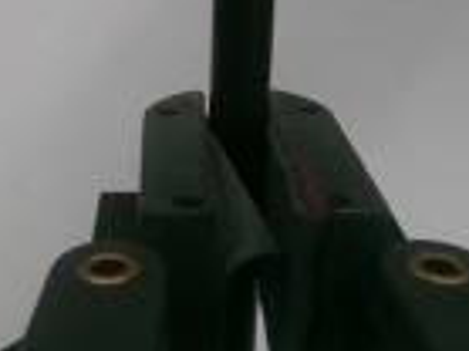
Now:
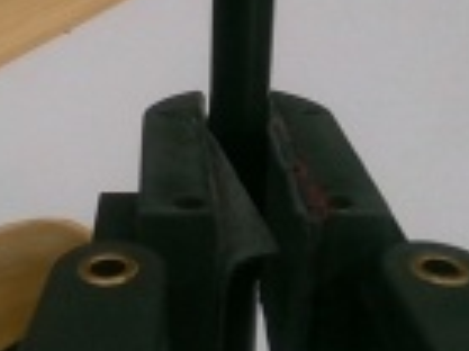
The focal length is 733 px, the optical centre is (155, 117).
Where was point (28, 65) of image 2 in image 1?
out of view
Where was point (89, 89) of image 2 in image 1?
out of view
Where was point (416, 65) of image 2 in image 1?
out of view
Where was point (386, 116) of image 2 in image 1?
out of view
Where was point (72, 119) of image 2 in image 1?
out of view
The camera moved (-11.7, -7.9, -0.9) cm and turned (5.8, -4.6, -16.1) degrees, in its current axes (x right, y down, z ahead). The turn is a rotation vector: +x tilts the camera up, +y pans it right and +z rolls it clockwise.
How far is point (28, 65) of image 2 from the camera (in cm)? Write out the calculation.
Same point in image 1: out of view, so can't triangulate
Depth by eye: about 36.3 cm
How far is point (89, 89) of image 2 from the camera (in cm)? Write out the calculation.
Same point in image 1: out of view, so can't triangulate
Depth by eye: about 35.5 cm
